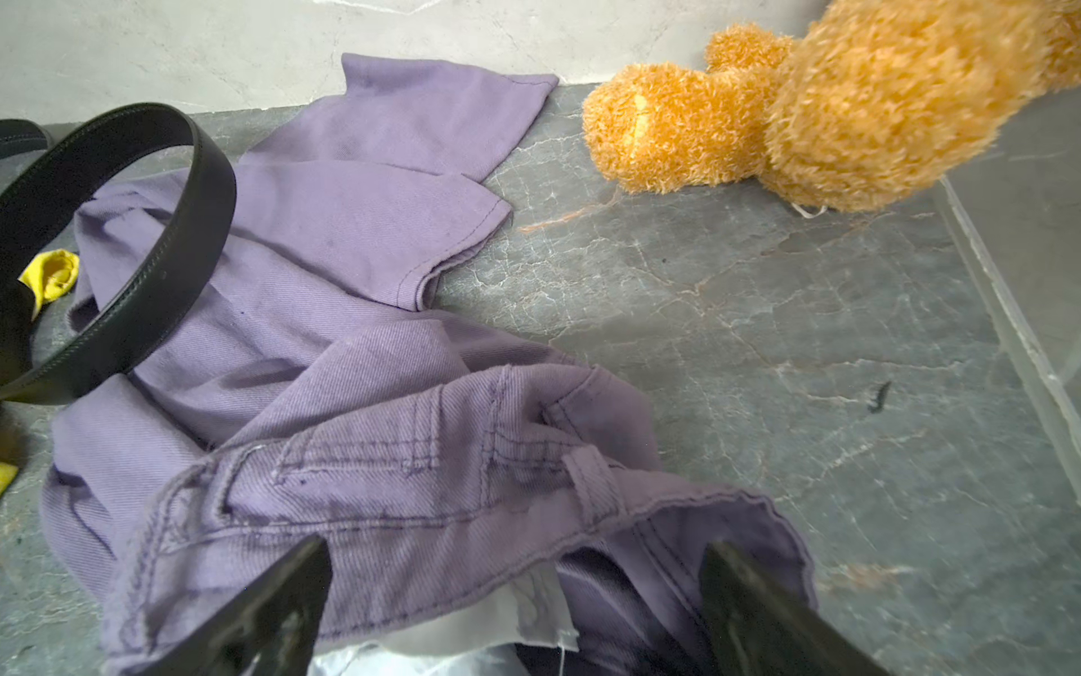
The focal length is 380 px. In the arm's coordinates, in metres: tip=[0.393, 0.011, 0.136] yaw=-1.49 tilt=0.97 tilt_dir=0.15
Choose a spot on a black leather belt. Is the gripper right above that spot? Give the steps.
Black leather belt: pixel (137, 130)
Spot straight below the gripper: (547, 557)
Offset right in the picture ≈ -0.316 m
Offset up in the picture ≈ 0.278 m
Picture right, in the arm's axes = (cos(yaw), sin(yaw)) = (cos(-1.49), sin(-1.49)) = (0.081, -0.997)
Picture up, in the arm's axes = (-sin(yaw), cos(yaw)) = (0.997, 0.081)
Move = offset right × picture right + offset up × picture up = -0.316 × (0.081, -0.997) + 0.278 × (0.997, 0.081) = (0.252, 0.338) m
New position = tip + move = (0.393, 0.011) + (0.252, 0.338) = (0.645, 0.349) m
Distance to move = √(0.252² + 0.338²) = 0.422 m
Lined up (within 0.02 m)? 0.422 ≥ 0.02, so no
